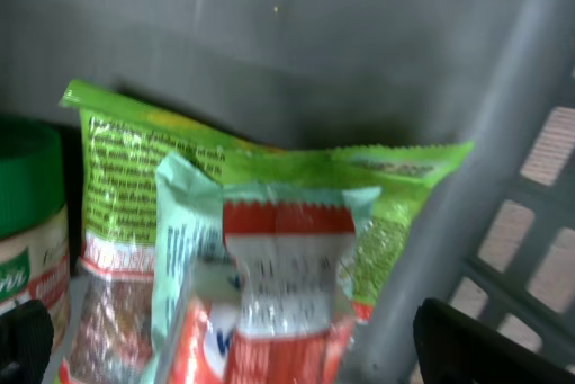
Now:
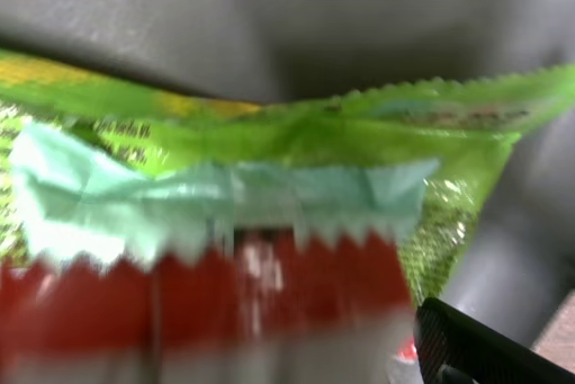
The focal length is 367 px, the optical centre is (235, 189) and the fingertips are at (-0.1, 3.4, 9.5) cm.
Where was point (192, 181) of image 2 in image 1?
[247, 190]
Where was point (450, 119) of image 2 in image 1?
[391, 168]
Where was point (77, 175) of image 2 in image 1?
[186, 182]
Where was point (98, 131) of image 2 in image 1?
[197, 156]
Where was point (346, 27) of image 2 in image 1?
[336, 109]
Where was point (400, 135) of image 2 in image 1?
[363, 174]
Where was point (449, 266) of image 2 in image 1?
[391, 259]
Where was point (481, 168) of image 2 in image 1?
[409, 198]
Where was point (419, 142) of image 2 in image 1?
[374, 179]
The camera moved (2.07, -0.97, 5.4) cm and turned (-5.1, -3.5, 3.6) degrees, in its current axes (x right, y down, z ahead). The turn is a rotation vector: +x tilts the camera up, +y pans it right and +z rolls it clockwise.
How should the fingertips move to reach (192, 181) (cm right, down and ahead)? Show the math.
Same point in image 1: (247, 190)
Lens distortion: small
Corrected for the turn = (247, 190) rotated by (5.1, 3.5, -3.6) degrees = (269, 156)
Shift in x = 269 - 192 = 77 px
Pixels from centre = 269 - 235 = 34 px
Depth = (focal length · move right - pixels from centre · move ahead) / shift = (367 · 2.07 - 34 · 5.4) / 77 = (759.69 - 183.6) / 77 = 576.09 / 77 = 7.5 cm
Right of the camera = (x - centre x) · depth / focal length = (192 - 235) · 7.5 / 367 = -0.9 cm
Down from the camera = (y - centre y) · depth / focal length = (181 - 189) · 7.5 / 367 = -0.2 cm
Offset = (right, down, depth) - fingertips = (-0.9, -0.2, 7.5) - (-0.1, 3.4, 9.5) = (-0.8, -3.6, -2.0) cm
If I closed now, would that point be between the fingertips? no
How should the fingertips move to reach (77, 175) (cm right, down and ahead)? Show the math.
Same point in image 1: (186, 182)
Lens distortion: small
Corrected for the turn = (186, 182) rotated by (5.1, 3.5, -3.6) degrees = (207, 152)
Shift in x = 207 - 77 = 130 px
Pixels from centre = 207 - 235 = -28 px
Depth = (focal length · move right - pixels from centre · move ahead) / shift = (367 · 2.07 - (-28) · 5.4) / 130 = (759.69 - (-151.2)) / 130 = 910.89 / 130 = 7.0 cm
Right of the camera = (x - centre x) · depth / focal length = (77 - 235) · 7.0 / 367 = -3.0 cm
Down from the camera = (y - centre y) · depth / focal length = (175 - 189) · 7.0 / 367 = -0.3 cm
Offset = (right, down, depth) - fingertips = (-3.0, -0.3, 7.0) - (-0.1, 3.4, 9.5) = (-2.9, -3.7, -2.5) cm
If I closed now, would that point be between the fingertips? no
